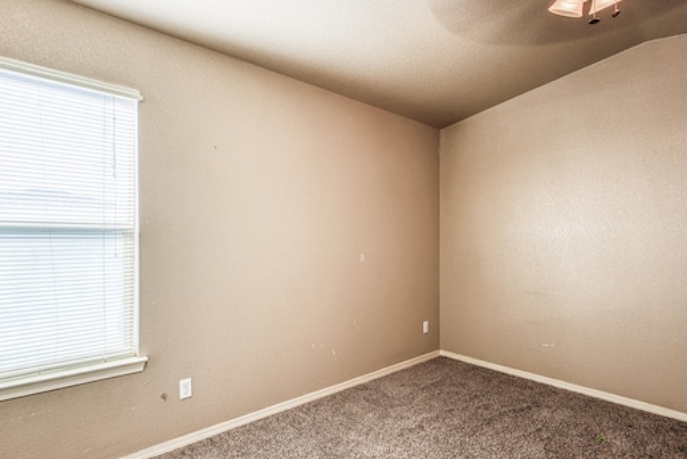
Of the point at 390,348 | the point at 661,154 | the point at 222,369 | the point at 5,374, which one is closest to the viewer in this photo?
the point at 5,374

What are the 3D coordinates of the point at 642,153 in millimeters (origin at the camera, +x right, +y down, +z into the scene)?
(2157, -544, 2818)

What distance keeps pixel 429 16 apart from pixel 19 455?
10.2 ft

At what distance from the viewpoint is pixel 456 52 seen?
2540mm

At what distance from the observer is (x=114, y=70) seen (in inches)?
72.8

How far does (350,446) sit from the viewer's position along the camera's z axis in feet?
6.81

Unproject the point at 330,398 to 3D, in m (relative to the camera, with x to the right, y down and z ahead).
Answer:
(-0.11, 1.34, 2.73)

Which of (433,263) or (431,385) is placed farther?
(433,263)

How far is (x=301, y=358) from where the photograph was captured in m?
2.64

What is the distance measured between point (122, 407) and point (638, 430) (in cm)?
317

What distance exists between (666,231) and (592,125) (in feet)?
3.12

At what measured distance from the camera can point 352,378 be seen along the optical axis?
301 cm

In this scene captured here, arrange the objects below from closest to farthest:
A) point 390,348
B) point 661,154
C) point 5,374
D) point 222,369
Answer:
1. point 5,374
2. point 222,369
3. point 661,154
4. point 390,348

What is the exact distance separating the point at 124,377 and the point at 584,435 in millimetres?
2802

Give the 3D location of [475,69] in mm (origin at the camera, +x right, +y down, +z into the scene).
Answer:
(972, -1190, 2814)

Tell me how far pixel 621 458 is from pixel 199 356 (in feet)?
8.21

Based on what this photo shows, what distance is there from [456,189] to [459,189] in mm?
30

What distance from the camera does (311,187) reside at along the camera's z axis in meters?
2.75

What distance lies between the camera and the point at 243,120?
2.36m

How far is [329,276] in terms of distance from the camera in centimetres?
286

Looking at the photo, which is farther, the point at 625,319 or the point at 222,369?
the point at 625,319

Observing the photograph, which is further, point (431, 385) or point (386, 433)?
point (431, 385)

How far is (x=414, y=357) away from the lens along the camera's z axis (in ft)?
11.9
